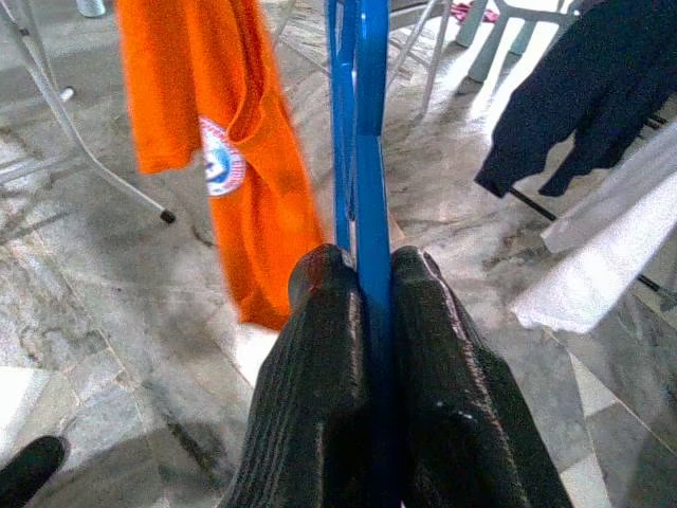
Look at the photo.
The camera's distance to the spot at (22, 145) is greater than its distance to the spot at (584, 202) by 35 cm.
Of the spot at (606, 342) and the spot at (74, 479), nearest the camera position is the spot at (74, 479).
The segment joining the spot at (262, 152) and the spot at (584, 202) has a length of 59 cm.
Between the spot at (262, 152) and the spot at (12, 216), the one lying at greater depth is the spot at (12, 216).
